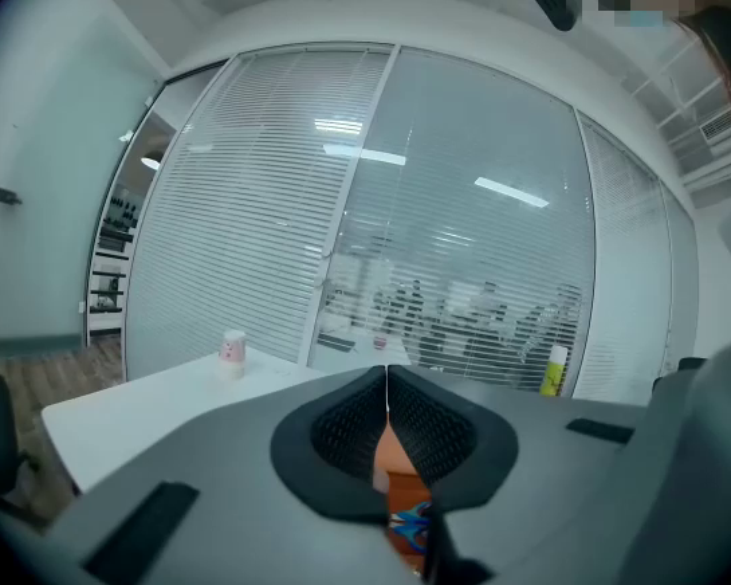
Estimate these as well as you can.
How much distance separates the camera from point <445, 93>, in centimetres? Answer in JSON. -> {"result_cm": 60.9}
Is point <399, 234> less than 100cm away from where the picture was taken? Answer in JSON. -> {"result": true}
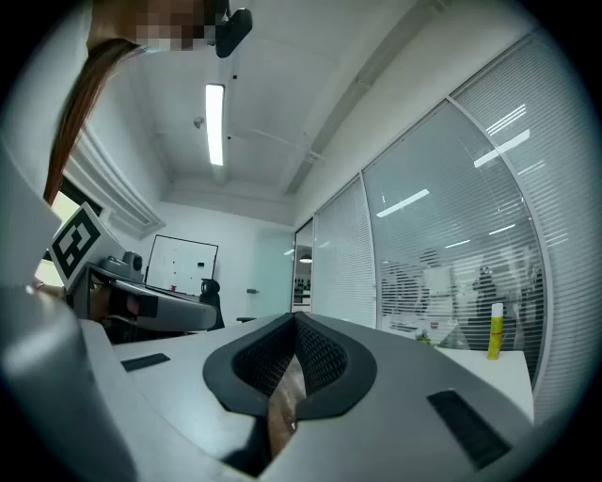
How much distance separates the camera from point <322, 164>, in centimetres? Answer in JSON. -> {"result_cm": 231.0}
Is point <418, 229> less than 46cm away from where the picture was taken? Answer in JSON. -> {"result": false}
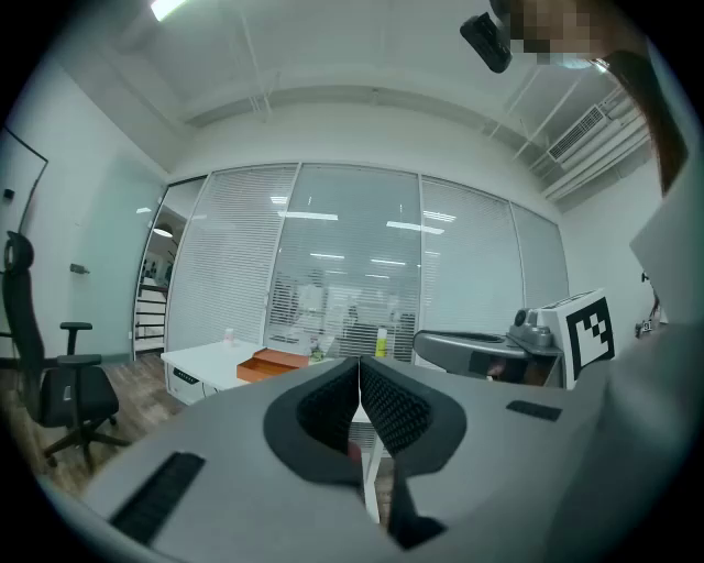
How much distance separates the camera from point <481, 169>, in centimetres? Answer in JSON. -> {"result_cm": 137.0}
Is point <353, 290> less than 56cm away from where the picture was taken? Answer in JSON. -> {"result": false}
